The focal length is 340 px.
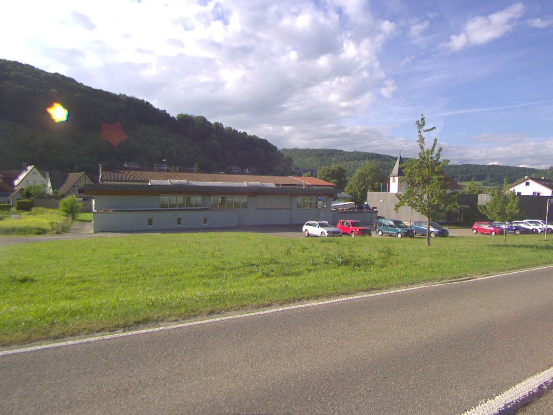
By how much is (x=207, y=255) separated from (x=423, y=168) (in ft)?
44.1

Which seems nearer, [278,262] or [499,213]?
[278,262]

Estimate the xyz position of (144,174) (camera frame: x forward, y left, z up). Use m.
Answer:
(56.18, 22.02, 5.30)

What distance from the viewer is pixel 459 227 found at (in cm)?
4681

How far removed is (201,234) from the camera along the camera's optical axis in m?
26.6

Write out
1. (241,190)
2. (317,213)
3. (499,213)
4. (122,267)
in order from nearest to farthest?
(122,267) → (499,213) → (241,190) → (317,213)

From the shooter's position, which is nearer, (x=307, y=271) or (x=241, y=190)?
(x=307, y=271)

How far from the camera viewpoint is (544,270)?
8840 mm

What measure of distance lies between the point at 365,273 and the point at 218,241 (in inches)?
519

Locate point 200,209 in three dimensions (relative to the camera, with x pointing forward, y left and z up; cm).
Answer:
(3926, 880, -16)

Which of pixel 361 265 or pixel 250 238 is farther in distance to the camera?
pixel 250 238

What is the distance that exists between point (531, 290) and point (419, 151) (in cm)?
1452

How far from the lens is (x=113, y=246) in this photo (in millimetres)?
16430

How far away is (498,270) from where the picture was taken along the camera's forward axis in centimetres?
886

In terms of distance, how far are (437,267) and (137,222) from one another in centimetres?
3268

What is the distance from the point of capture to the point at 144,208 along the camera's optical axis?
36014 millimetres

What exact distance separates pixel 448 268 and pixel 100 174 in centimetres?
5363

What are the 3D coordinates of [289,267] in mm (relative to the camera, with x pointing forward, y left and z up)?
(10289, -380, -1734)

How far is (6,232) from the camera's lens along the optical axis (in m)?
29.1

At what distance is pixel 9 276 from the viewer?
27.8 ft

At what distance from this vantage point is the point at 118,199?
1456 inches

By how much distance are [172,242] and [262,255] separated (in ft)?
25.8

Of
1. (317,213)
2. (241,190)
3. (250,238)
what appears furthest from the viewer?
(317,213)
